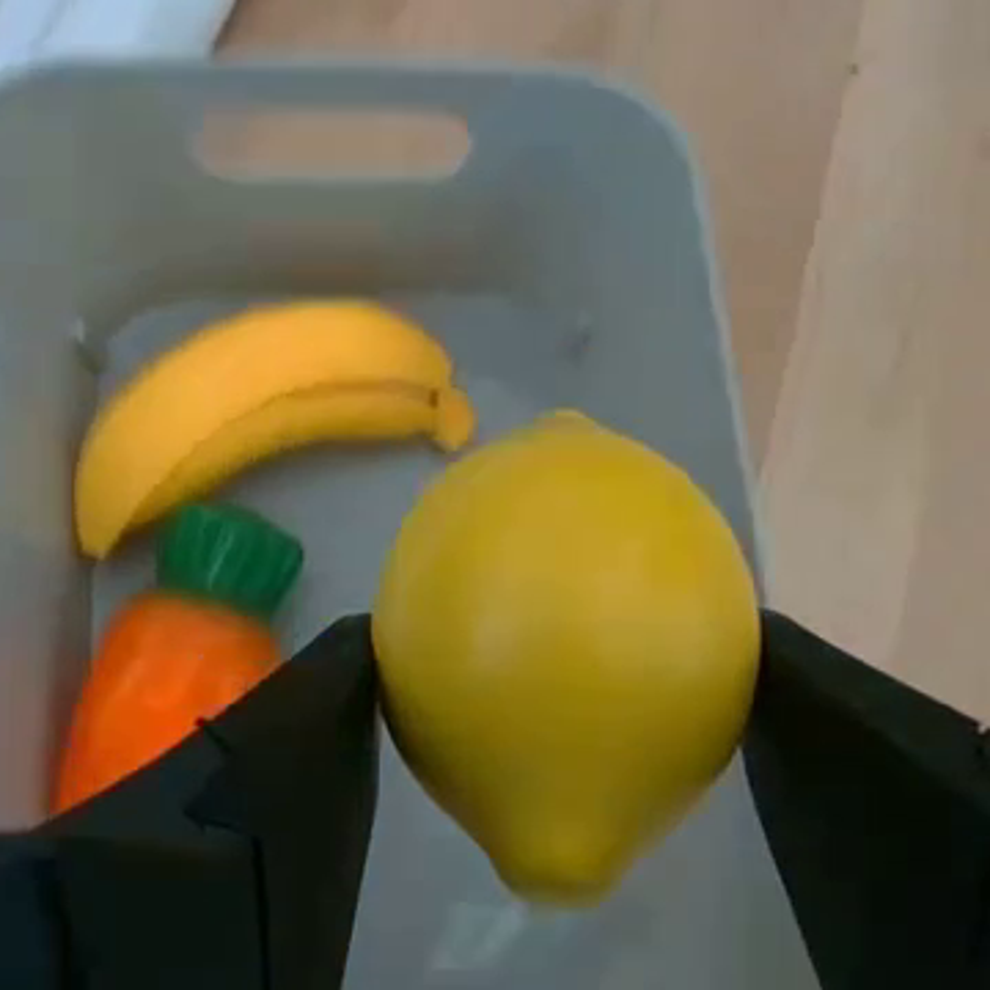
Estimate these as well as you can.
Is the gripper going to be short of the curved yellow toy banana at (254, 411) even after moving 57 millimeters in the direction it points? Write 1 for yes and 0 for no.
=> 1
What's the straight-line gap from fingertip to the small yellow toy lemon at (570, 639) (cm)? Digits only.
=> 2.9
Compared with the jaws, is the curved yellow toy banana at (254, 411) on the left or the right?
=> left
